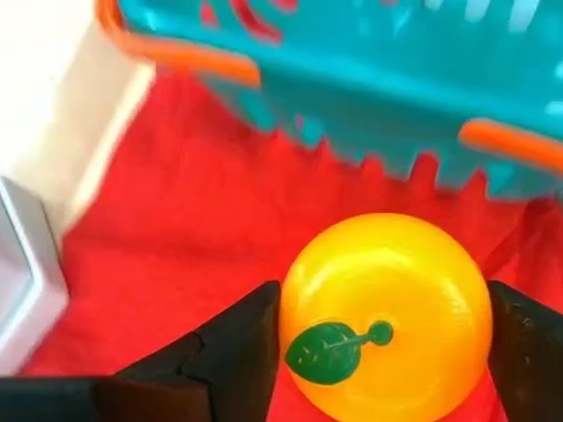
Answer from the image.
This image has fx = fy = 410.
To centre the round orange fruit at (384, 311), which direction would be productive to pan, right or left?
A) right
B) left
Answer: A
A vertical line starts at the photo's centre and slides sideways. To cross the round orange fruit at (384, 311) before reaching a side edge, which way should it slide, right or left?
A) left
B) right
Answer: B
